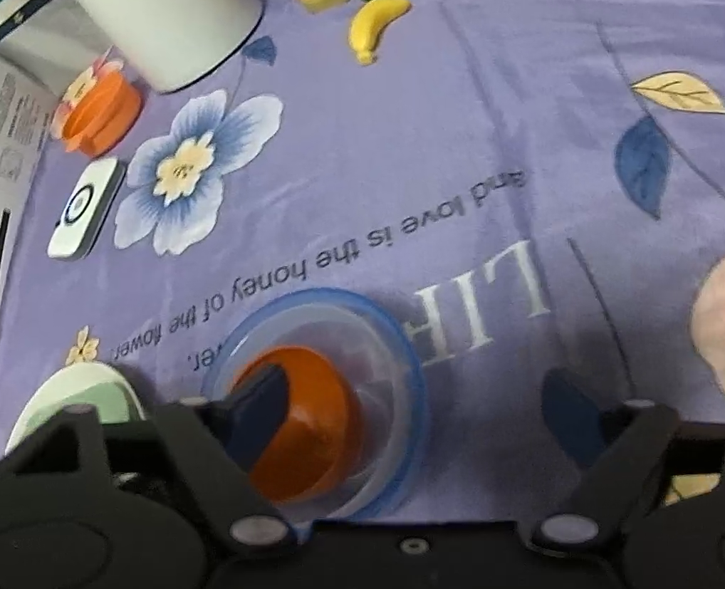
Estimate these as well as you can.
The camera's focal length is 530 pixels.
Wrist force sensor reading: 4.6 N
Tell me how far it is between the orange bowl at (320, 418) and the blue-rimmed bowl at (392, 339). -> I'd say 4.0 cm.
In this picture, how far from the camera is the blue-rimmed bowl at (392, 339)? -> 19.8 cm, roughly.
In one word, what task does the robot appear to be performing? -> Grasping
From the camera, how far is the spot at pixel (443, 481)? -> Its depth is about 20.0 cm.
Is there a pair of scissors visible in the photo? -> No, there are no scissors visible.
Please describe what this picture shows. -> The picture shows a purple floral cloth with printed lettering, on which rest a clear bowl with a blue rim holding an orange cup-like object, a toy banana, a white device and several other items, with two dark gripper fingers in the foreground.
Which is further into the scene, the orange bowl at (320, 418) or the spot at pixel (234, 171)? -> The more distant is the spot at pixel (234, 171).
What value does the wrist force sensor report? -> 4.6 N
